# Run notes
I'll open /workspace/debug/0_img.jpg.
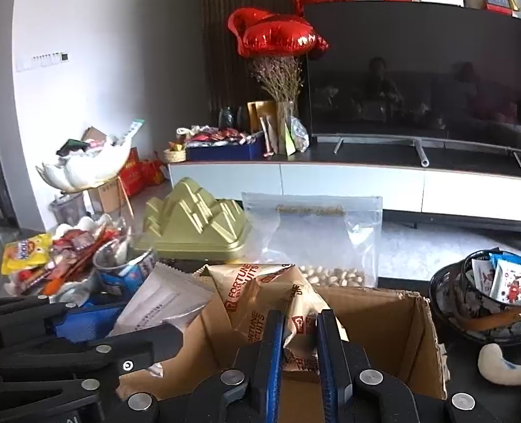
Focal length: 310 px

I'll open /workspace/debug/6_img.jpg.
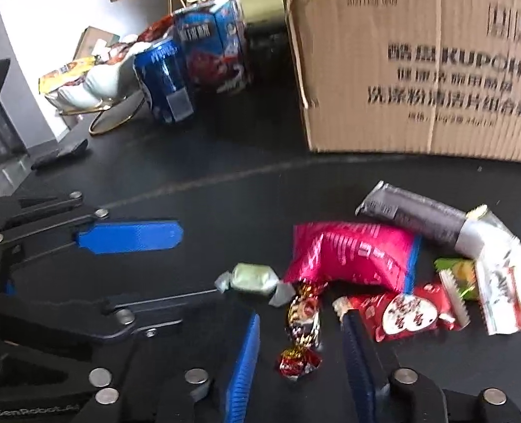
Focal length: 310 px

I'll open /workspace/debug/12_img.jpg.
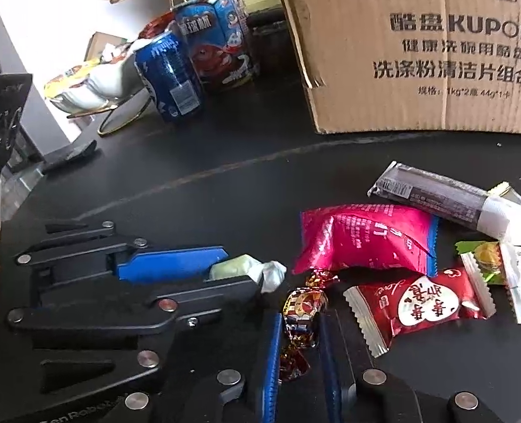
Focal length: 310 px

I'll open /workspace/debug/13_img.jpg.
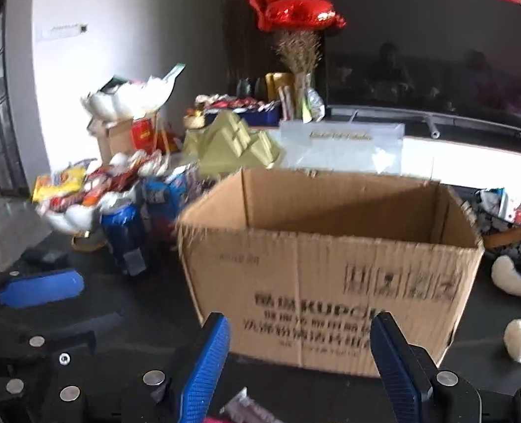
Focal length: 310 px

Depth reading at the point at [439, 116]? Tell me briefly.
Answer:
Looks like 1.34m.
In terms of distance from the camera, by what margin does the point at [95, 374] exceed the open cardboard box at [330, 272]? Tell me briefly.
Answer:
About 0.07m.
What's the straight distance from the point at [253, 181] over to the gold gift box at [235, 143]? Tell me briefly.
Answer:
I'd say 0.18m.
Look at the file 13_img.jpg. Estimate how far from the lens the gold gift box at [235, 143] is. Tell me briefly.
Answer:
It's 0.52m away.
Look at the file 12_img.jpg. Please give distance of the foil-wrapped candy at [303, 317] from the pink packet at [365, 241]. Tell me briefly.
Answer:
That's roughly 0.05m.
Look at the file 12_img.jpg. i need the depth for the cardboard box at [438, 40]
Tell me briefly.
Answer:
Somewhere near 0.15m.
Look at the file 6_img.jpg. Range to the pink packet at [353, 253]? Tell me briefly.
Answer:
Around 0.15m.
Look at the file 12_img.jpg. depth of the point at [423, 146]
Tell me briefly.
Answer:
Estimated at 0.20m.
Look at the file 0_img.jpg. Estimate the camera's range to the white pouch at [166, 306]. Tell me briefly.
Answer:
Depth: 0.16m.
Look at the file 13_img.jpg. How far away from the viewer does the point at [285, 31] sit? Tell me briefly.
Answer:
Approximately 1.36m.
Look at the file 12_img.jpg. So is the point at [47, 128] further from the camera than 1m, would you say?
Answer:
yes
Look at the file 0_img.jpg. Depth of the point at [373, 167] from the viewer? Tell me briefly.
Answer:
Close to 1.21m.
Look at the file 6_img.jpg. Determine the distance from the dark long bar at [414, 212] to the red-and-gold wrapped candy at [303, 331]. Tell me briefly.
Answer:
Best guess: 0.10m.
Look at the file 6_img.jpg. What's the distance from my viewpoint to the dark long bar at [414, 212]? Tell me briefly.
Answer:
About 0.17m from the camera.
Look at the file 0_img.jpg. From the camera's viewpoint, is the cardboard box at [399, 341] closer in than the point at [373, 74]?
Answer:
yes
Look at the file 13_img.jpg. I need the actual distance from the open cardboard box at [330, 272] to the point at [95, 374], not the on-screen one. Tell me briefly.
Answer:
Just about 0.29m.
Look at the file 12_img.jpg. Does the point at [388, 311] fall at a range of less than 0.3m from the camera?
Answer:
yes
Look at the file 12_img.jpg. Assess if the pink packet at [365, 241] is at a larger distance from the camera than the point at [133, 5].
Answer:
no
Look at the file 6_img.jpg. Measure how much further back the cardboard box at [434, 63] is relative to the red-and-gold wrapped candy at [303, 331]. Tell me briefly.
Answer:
Roughly 0.03m farther from the camera.
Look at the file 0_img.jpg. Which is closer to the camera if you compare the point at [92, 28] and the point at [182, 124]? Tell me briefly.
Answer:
The point at [92, 28] is closer to the camera.
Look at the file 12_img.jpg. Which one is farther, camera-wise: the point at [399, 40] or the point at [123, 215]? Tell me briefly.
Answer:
The point at [123, 215], by depth.
